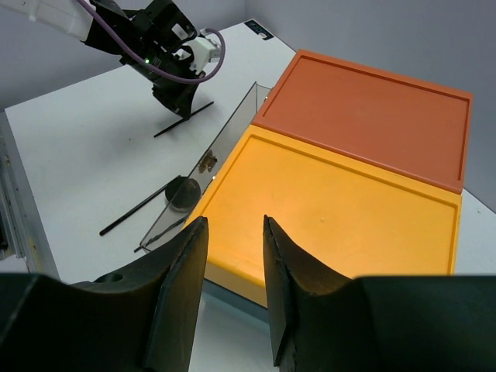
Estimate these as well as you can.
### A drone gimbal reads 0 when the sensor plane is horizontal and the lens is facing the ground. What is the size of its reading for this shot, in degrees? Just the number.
33

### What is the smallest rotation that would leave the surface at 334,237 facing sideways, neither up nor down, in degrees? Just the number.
89

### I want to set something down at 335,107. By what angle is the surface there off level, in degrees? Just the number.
1

